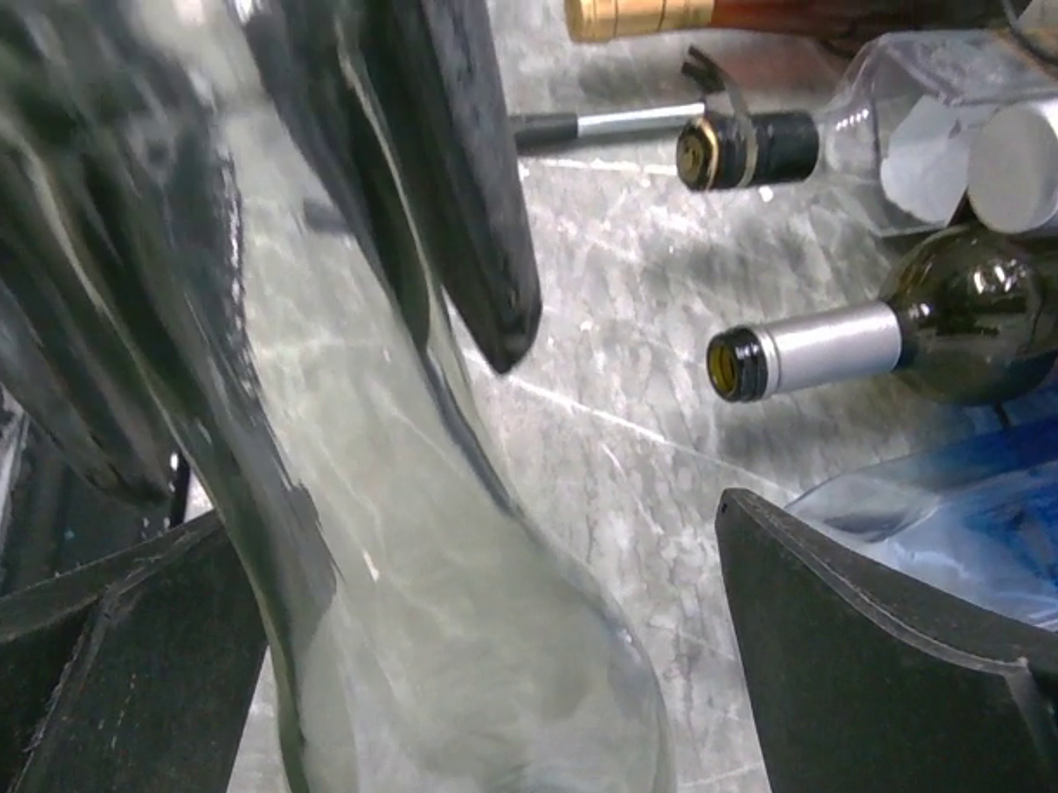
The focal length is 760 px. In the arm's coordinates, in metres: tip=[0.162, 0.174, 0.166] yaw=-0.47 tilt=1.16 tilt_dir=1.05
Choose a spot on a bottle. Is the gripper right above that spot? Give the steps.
Bottle: at (1005, 316)
Spot straight below the gripper: (471, 571)
Offset right in the picture: about 0.198 m
Offset up in the picture: about 0.092 m
Picture right, in the arm's axes = (cos(yaw), sin(yaw)) = (cos(-0.47), sin(-0.47)) = (0.892, -0.453)
Picture up, in the arm's axes = (-sin(yaw), cos(yaw)) = (0.453, 0.892)
Move = offset right * picture right + offset up * picture up = 0.198 * (0.892, -0.453) + 0.092 * (0.453, 0.892) = (0.218, -0.008) m
Target = tip + move = (0.162, 0.174) + (0.218, -0.008) = (0.380, 0.166) m
Length of the move = sqrt(0.218^2 + (-0.008)^2) = 0.218 m
Lined up (within 0.02 m)? 0.218 >= 0.02, so no
